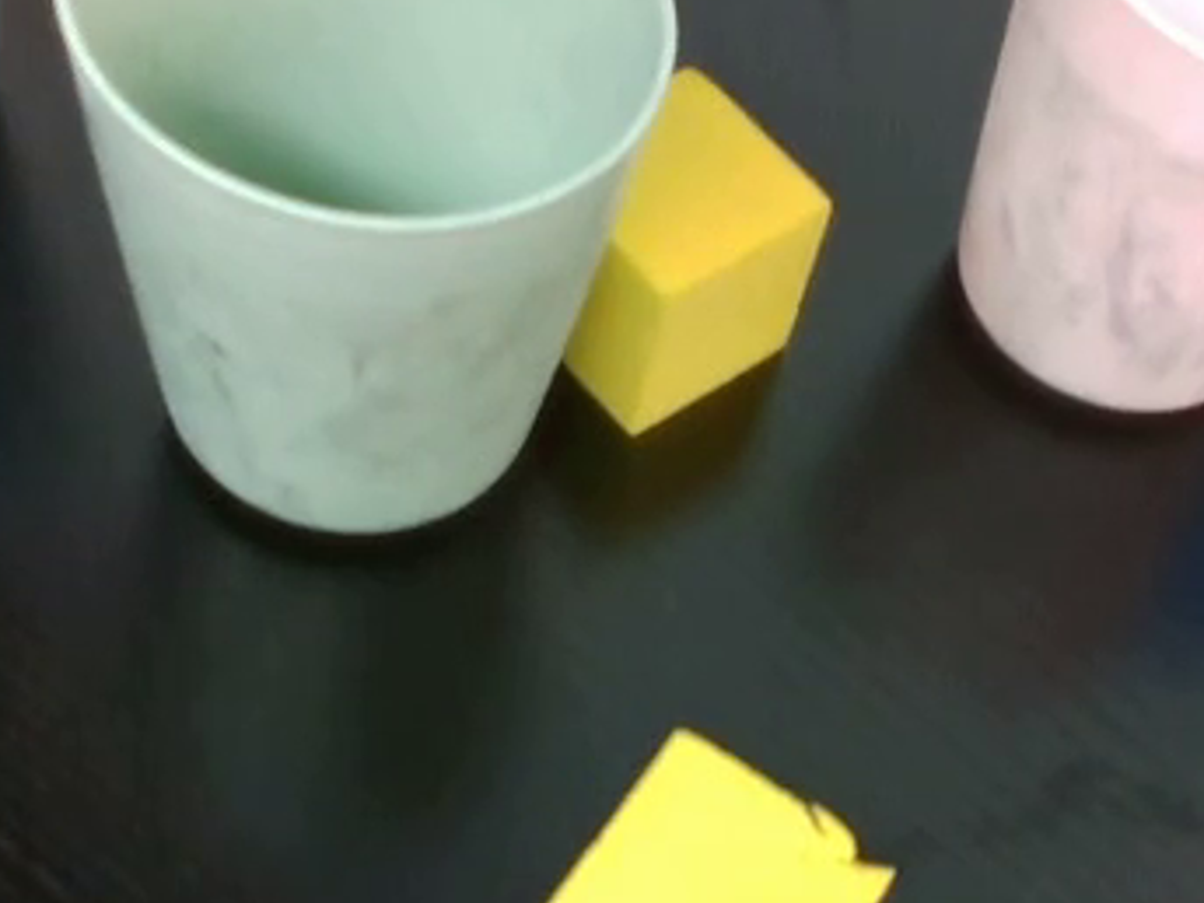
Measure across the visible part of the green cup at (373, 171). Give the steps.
Real size: about 7.0 cm
Edges: (99, 171), (631, 171)
Apparent size = 631 - 99 = 532 px
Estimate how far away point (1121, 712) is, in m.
0.356
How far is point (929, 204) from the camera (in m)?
0.406
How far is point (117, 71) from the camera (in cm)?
29.5
